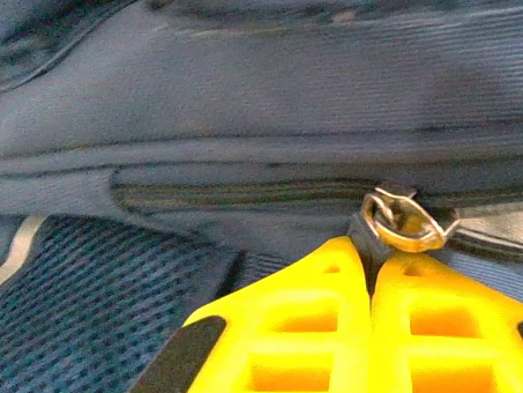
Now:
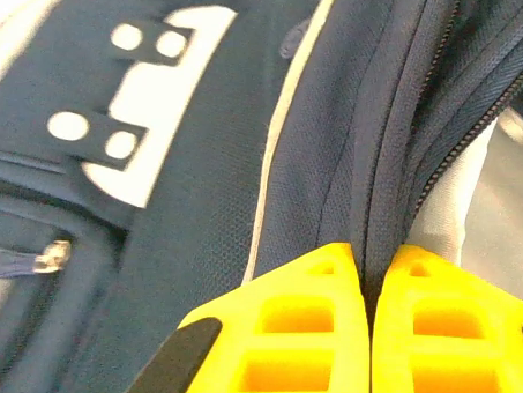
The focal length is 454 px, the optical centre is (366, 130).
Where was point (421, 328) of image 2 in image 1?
on the gripper
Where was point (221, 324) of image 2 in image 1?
on the gripper
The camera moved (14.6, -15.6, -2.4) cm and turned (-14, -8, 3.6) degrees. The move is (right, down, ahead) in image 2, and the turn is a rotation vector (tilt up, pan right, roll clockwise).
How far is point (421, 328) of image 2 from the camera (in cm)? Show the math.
In image 1: it moves with the camera, so can't triangulate
Depth ≈ 7.0 cm
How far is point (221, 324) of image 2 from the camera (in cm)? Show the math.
In image 1: it moves with the camera, so can't triangulate
Depth ≈ 6.2 cm
